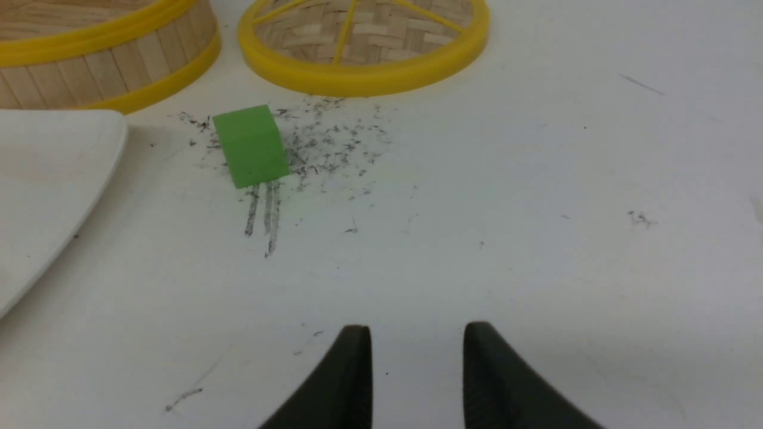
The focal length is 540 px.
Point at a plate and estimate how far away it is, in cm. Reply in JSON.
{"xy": [53, 179], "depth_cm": 34.5}
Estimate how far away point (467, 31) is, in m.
0.444
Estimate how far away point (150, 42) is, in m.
0.399
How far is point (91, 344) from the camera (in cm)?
25.9
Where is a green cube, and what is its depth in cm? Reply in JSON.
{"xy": [250, 145], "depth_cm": 32.4}
